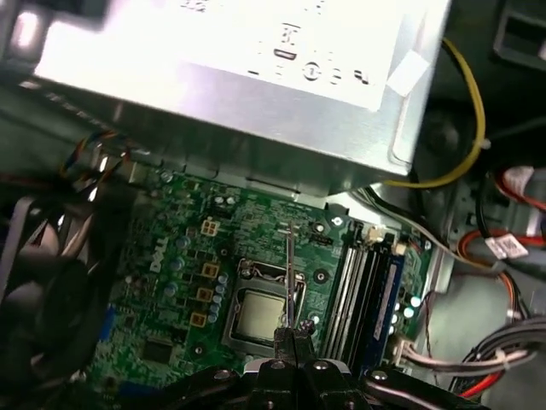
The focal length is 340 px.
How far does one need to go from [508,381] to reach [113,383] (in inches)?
12.53

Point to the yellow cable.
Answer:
(479, 112)

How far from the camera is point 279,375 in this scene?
10.1 centimetres

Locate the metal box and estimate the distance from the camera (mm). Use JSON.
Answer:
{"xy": [256, 94], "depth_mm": 115}

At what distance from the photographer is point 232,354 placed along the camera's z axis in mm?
254

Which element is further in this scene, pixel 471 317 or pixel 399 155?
pixel 471 317

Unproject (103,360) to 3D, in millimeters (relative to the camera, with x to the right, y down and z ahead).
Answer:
(-125, 112, 249)

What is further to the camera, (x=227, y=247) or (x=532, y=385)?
(x=532, y=385)

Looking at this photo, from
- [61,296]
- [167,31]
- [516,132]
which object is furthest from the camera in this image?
[516,132]

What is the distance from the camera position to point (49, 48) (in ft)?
0.364

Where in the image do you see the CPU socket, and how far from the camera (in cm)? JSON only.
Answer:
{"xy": [259, 316], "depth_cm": 24.9}

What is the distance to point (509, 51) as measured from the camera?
122 mm

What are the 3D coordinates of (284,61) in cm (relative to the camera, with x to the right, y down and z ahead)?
(0.4, -5.1, 11.5)

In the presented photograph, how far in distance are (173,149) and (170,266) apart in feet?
0.304

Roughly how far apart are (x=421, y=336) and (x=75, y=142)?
280 mm

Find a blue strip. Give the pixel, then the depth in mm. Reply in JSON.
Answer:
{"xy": [395, 289], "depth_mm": 231}

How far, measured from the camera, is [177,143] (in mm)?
178

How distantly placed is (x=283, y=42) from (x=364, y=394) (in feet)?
0.382

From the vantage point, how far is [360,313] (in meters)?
0.254

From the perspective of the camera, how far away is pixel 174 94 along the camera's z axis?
0.372 ft

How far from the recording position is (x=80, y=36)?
11.2 centimetres
